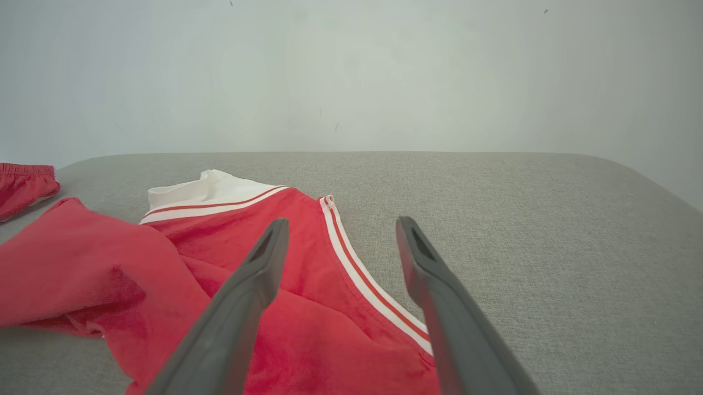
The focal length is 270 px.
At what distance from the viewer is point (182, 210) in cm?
26.3

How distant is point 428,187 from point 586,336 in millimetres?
198

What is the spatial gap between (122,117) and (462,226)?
836 mm

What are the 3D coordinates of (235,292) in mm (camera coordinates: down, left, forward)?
(20, 32, 75)

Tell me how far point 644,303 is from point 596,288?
0.102 ft

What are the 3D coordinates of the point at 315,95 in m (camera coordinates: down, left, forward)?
(-0.261, 0.078, 0.567)

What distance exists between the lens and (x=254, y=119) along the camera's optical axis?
61.3 cm

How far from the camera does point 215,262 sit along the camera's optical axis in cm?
23.2

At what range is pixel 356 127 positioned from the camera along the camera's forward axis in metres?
0.59

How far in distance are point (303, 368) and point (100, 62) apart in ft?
2.75

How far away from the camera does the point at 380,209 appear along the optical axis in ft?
0.93

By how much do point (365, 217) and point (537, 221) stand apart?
0.17 meters

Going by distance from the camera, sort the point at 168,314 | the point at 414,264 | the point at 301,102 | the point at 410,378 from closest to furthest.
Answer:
the point at 414,264
the point at 410,378
the point at 168,314
the point at 301,102

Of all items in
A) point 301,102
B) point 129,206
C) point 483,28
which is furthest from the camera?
point 301,102

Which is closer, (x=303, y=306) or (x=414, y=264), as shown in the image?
(x=414, y=264)

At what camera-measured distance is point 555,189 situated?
31.0 centimetres

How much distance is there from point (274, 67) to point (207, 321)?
603 millimetres

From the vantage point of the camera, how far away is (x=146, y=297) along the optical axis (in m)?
0.18

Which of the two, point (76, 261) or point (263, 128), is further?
point (263, 128)

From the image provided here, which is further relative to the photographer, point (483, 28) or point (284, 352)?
point (483, 28)

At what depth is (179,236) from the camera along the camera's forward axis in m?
0.25

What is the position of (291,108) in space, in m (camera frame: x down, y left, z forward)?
(-0.243, 0.132, 0.587)

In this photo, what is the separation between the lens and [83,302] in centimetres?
17.5
